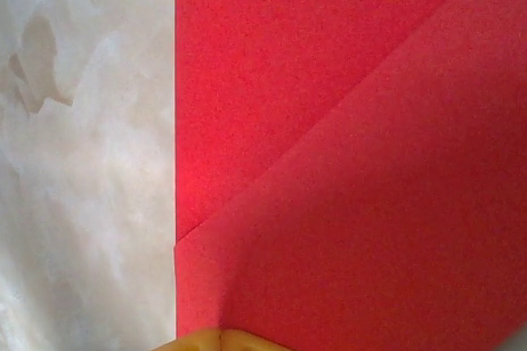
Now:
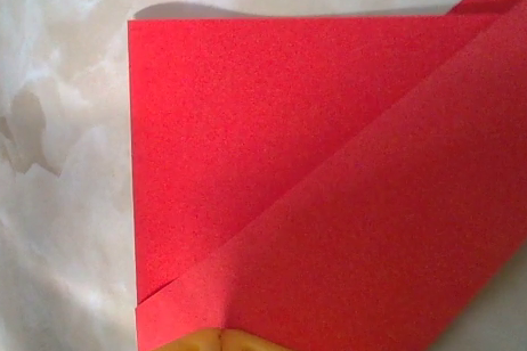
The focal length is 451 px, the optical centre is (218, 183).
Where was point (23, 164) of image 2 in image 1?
[36, 103]
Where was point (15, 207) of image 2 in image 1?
[30, 153]
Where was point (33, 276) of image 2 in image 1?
[50, 226]
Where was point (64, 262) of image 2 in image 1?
[80, 203]
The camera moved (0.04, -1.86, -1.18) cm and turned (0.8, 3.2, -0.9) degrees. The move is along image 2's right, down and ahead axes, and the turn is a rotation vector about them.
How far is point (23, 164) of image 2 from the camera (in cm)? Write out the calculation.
Match in image 1: (36, 103)
Lens distortion: small
Without the rotation = (36, 103) rotated by (-0.8, -3.2, 0.9) degrees = (8, 104)
Parallax in y = 104 - 164 = -60 px
Pixels from centre = 104 - 183 = -79 px
Depth = (focal length * move down - pixels from centre * move ahead) / parallax = (451 * (-1.86) - (-79) * (-1.18)) / (-60) = (-838.86 - 93.22) / (-60) = -932.08 / (-60) = 15.5 cm
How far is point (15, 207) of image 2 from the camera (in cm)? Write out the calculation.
Match in image 1: (30, 153)
Lens distortion: small
Without the rotation = (30, 153) rotated by (-0.8, -3.2, 0.9) degrees = (0, 155)
Parallax in y = 155 - 207 = -52 px
Pixels from centre = 155 - 183 = -28 px
Depth = (focal length * move down - pixels from centre * move ahead) / parallax = (451 * (-1.86) - (-28) * (-1.18)) / (-52) = (-838.86 - 33.04) / (-52) = -871.9 / (-52) = 16.8 cm
